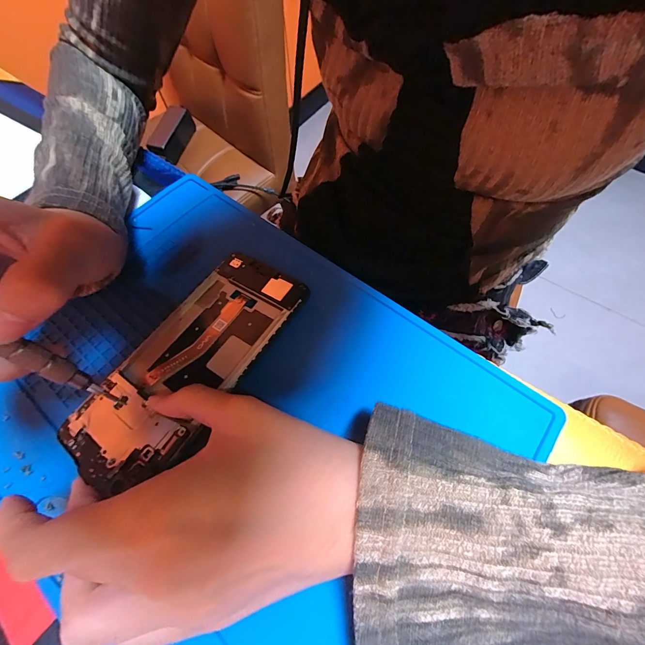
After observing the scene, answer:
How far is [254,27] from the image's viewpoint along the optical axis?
49.2 centimetres

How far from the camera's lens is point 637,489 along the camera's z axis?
131 mm

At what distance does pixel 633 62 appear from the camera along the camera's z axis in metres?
0.128

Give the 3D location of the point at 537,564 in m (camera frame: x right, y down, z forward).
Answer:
(0.073, 0.083, 0.108)

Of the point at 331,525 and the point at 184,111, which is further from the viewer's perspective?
the point at 184,111

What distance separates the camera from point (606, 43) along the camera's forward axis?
119 mm

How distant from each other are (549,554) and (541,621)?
0.110 feet

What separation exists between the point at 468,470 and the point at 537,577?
3.7 centimetres

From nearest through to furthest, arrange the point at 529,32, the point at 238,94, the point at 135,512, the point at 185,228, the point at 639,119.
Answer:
the point at 135,512, the point at 529,32, the point at 639,119, the point at 185,228, the point at 238,94

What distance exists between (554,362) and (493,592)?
1.088 meters

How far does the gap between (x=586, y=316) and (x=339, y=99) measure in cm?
118.8

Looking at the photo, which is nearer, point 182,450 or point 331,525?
point 331,525

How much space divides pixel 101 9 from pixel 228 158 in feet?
1.851

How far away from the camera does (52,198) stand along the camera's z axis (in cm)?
16.7

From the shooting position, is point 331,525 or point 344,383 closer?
point 331,525

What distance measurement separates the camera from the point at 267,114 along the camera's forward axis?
59.5cm

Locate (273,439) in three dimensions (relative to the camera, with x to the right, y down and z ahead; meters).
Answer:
(-0.021, 0.049, 0.132)

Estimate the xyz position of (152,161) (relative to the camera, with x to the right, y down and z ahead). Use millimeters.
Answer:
(-169, -159, 311)

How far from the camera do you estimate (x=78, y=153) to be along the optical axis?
0.653ft

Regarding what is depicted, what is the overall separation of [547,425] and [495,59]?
0.600 feet

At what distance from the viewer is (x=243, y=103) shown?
24.75 inches

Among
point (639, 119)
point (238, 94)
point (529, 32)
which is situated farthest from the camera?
point (238, 94)

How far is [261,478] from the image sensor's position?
118mm
